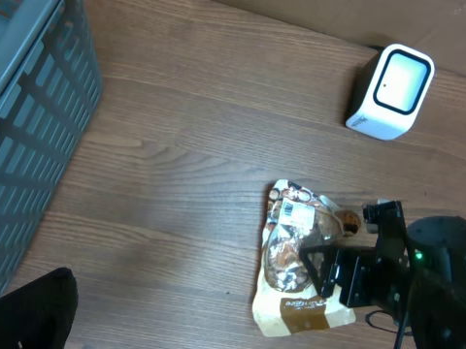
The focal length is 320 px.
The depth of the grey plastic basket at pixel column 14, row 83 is nineteen centimetres.
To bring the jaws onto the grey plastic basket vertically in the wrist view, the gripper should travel four centimetres up.
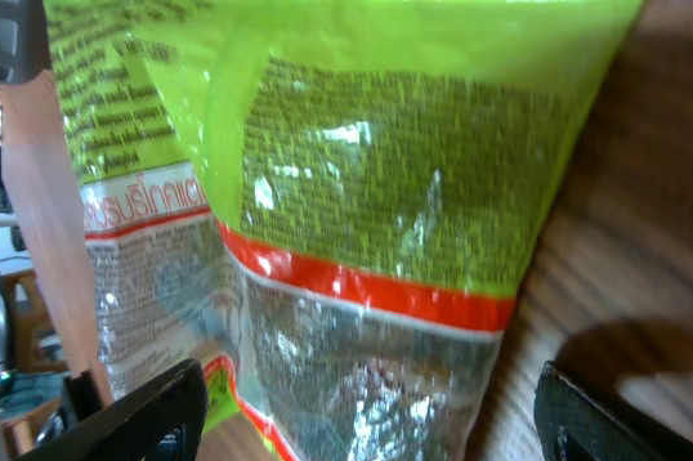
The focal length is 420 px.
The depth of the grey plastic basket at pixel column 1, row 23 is twenty-three centimetres.
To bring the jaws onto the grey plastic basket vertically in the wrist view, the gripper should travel eight centimetres up.
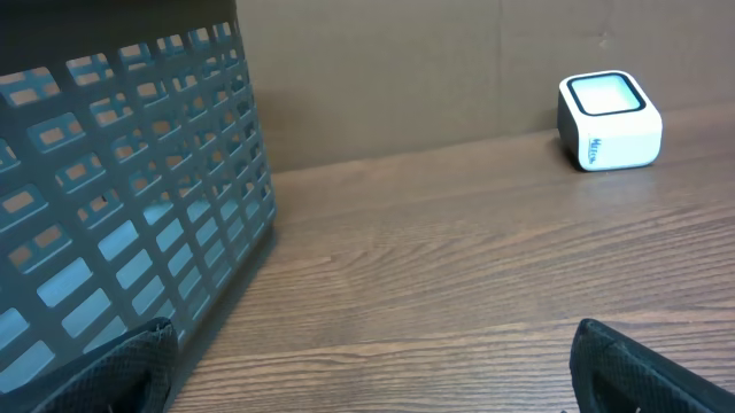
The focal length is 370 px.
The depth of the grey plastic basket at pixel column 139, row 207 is twenty-four centimetres.
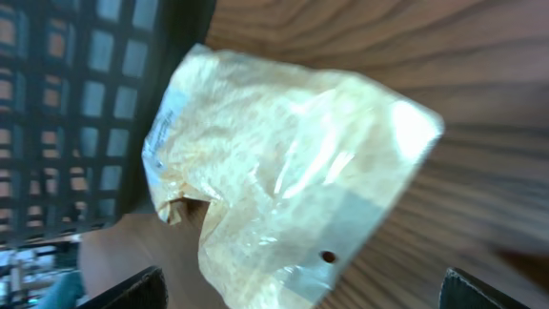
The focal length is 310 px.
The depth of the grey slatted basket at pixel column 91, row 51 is twenty-one centimetres.
